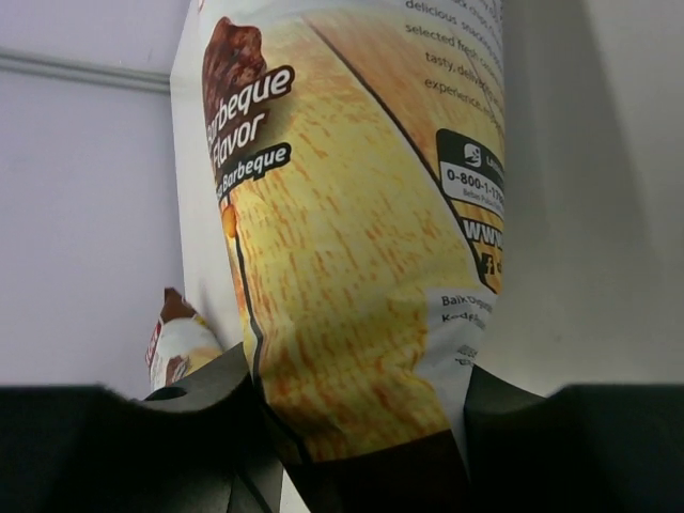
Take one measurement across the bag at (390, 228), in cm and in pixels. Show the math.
Actual size ≈ 6.1 cm
Opposite edges: (225, 234), (503, 225)
Apparent size = √((503 − 225)² + (234 − 225)²) = 278 px
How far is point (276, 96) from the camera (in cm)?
8.8
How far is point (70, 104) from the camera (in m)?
0.790
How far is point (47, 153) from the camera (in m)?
0.758
